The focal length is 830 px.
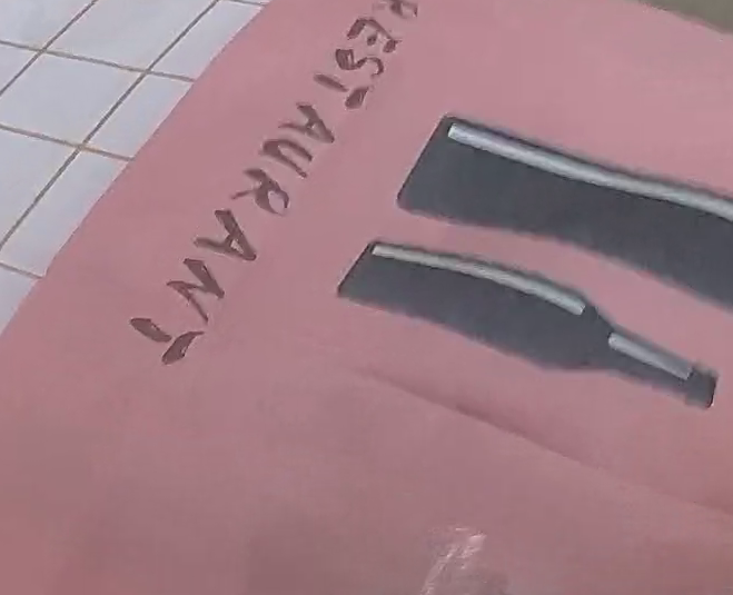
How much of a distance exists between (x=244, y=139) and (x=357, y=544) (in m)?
0.132

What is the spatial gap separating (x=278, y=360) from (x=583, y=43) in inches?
6.59

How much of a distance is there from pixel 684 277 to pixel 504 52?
0.108 metres

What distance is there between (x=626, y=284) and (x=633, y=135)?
6.4cm

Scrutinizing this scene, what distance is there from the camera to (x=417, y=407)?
0.197 m

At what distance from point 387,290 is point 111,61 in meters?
0.141

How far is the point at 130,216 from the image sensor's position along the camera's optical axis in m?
0.234

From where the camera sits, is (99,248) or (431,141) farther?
(431,141)

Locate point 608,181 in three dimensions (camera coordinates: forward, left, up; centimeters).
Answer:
(24.4, -7.2, 3.6)

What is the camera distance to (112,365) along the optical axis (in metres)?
0.204

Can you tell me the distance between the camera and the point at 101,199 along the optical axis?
0.779 ft

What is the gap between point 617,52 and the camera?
285 mm

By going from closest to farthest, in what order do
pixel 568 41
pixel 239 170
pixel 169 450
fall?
pixel 169 450, pixel 239 170, pixel 568 41

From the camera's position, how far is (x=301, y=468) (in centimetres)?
18.7

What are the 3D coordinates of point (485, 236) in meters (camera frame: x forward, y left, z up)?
(0.229, -0.032, 0.017)

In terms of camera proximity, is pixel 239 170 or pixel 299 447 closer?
pixel 299 447

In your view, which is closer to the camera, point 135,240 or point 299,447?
point 299,447

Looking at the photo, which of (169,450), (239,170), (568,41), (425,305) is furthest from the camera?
(568,41)

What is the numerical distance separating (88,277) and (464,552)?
0.125 meters

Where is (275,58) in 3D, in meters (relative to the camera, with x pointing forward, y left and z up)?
(0.276, 0.033, 0.081)

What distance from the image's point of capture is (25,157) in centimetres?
25.0

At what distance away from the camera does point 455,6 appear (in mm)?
297

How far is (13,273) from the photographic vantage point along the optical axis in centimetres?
22.2
